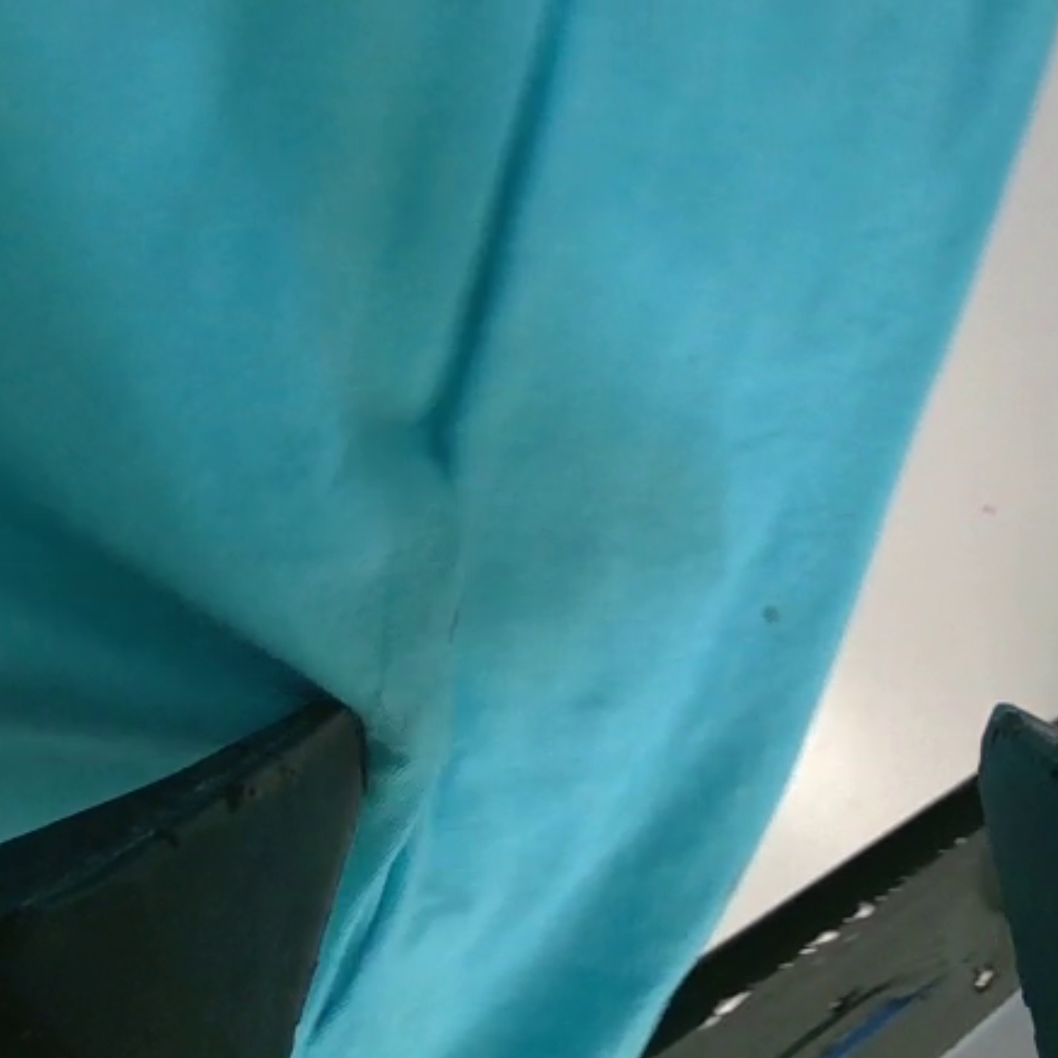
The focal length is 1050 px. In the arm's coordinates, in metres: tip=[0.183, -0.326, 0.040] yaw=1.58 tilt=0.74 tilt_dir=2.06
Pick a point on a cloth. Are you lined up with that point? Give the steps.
Cloth: at (369, 361)
Going straight down, the gripper lands at: (554, 644)
Error right in the image ~ -0.022 m
Error up in the image ~ 0.049 m
Image right, in the arm's axes = (cos(yaw), sin(yaw)) = (cos(1.58), sin(1.58)) = (-0.009, 1.000)
Image up, in the arm's axes = (-sin(yaw), cos(yaw)) = (-1.000, -0.009)
Move = error right * image right + error up * image up = -0.022 * (-0.009, 1.000) + 0.049 * (-1.000, -0.009) = (-0.049, -0.022) m
New position = tip + move = (0.183, -0.326) + (-0.049, -0.022) = (0.134, -0.348) m
Distance to move = sqrt((-0.049)**2 + (-0.022)**2) = 0.054 m
Lined up (within 0.02 m)? 0.054 >= 0.02, so no
